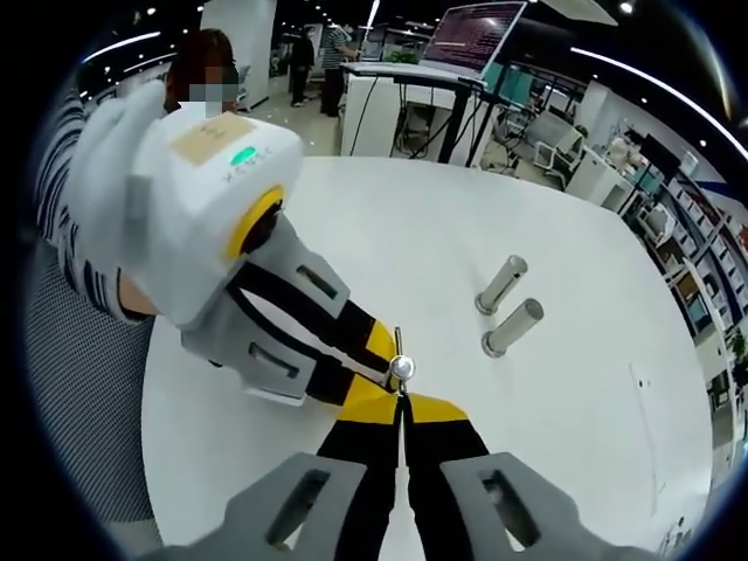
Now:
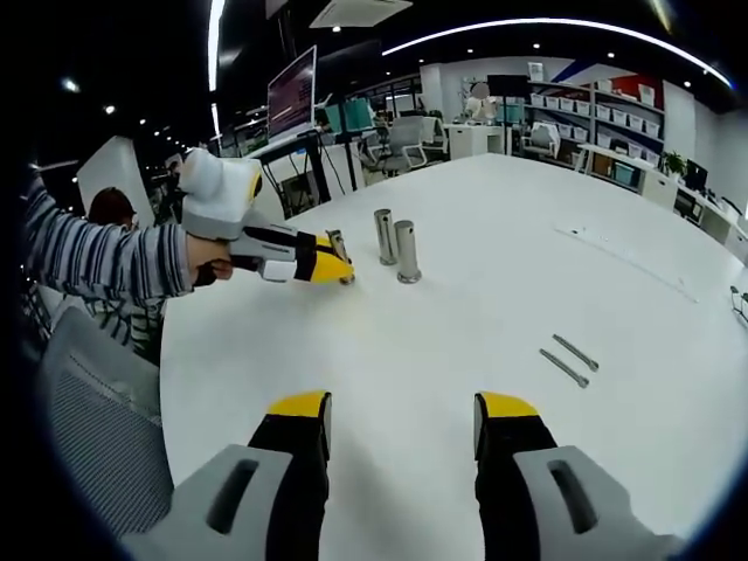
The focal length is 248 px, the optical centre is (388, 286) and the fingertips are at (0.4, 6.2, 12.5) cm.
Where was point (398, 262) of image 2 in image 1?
[495, 323]
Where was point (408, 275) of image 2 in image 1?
[494, 347]
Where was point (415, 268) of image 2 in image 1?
[506, 346]
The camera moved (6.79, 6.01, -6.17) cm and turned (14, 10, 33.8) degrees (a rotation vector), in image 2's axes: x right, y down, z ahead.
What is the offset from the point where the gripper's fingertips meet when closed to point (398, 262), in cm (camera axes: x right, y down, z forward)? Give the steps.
In image 1: (495, 323)
Lens distortion: too large to triangulate
Estimated depth ≈ 26.2 cm
Right of the camera = (x − centre x) × depth ÷ focal length = (398 − 388) × 26.2 ÷ 248 = 1.1 cm
Down from the camera = (y − centre y) × depth ÷ focal length = (262 − 286) × 26.2 ÷ 248 = -2.5 cm
Offset = (right, down, depth) − fingertips = (1.1, -2.5, 26.2) − (0.4, 6.2, 12.5) = (0.7, -8.7, 13.7) cm
Between the fingers? no
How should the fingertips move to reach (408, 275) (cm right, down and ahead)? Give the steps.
In image 1: (494, 347)
Lens distortion: too large to triangulate
Estimated depth ≈ 26.2 cm
Right of the camera = (x − centre x) × depth ÷ focal length = (408 − 388) × 26.2 ÷ 248 = 2.1 cm
Down from the camera = (y − centre y) × depth ÷ focal length = (275 − 286) × 26.2 ÷ 248 = -1.2 cm
Offset = (right, down, depth) − fingertips = (2.1, -1.2, 26.2) − (0.4, 6.2, 12.5) = (1.7, -7.4, 13.7) cm
Between the fingers? no
